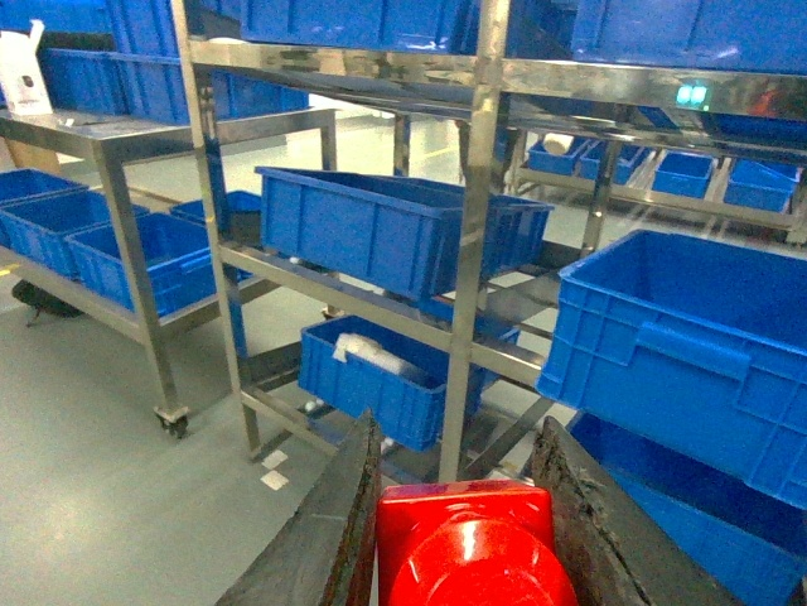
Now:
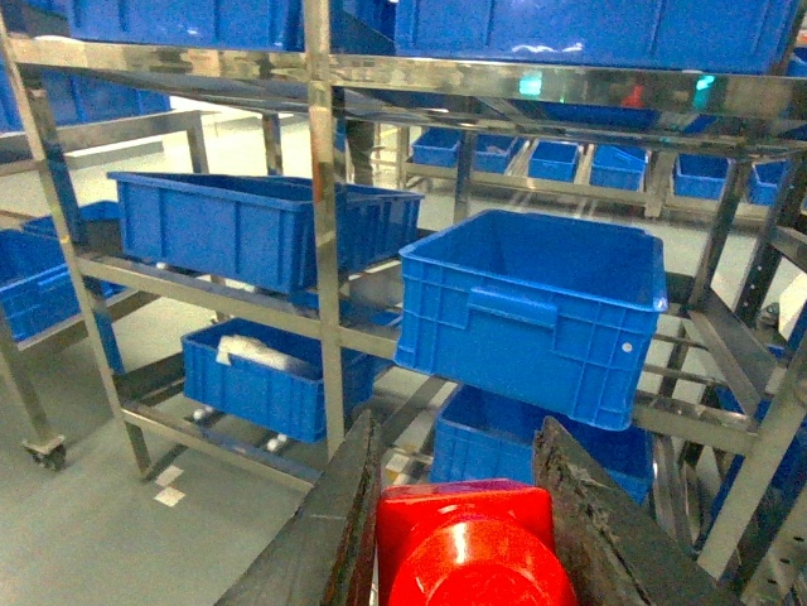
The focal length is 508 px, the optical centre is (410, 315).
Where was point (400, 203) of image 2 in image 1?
[530, 214]
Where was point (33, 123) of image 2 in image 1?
[198, 118]
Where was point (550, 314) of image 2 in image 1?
[740, 364]
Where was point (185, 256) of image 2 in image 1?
[319, 254]
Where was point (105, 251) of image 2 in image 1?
[244, 242]
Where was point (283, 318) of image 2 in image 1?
[412, 326]
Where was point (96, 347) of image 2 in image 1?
[226, 330]
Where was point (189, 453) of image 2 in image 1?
[295, 441]
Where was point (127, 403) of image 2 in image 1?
[247, 386]
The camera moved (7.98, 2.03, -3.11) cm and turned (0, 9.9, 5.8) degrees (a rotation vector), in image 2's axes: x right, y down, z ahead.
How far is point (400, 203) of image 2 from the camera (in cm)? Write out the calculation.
Same point in image 1: (530, 214)
Lens distortion: small
Without the rotation = (530, 214) rotated by (0, -9.9, -5.8) degrees = (430, 209)
Disparity in x = 430 − 400 = 30 px
Pixels from centre = 430 − 410 = 20 px
Depth = (focal length × move right − pixels from centre × move ahead) / disparity = (508 × 7.98 − 20 × (-3.11)) / 30 = (4053.84 − (-62.2)) / 30 = 4116.04 / 30 = 137.2 cm
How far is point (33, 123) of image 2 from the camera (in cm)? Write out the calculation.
Same point in image 1: (198, 118)
Lens distortion: small
Without the rotation = (198, 118) rotated by (0, -9.9, -5.8) degrees = (64, 128)
Disparity in x = 64 − 33 = 31 px
Pixels from centre = 64 − 410 = -346 px
Depth = (focal length × move right − pixels from centre × move ahead) / disparity = (508 × 7.98 − (-346) × (-3.11)) / 31 = (4053.84 − 1076.06) / 31 = 2977.78 / 31 = 96.1 cm
